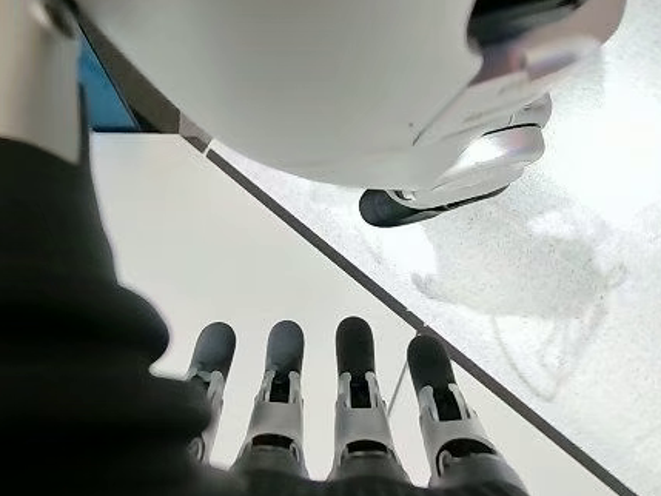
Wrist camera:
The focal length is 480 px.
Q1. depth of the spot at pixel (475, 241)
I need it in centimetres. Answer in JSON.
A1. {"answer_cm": 59.1}

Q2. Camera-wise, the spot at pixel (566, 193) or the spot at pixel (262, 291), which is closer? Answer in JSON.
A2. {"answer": "spot at pixel (262, 291)"}

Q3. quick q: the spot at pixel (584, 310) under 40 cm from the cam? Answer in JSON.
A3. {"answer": false}

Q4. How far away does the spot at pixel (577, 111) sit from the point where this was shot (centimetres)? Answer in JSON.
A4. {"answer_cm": 53.1}

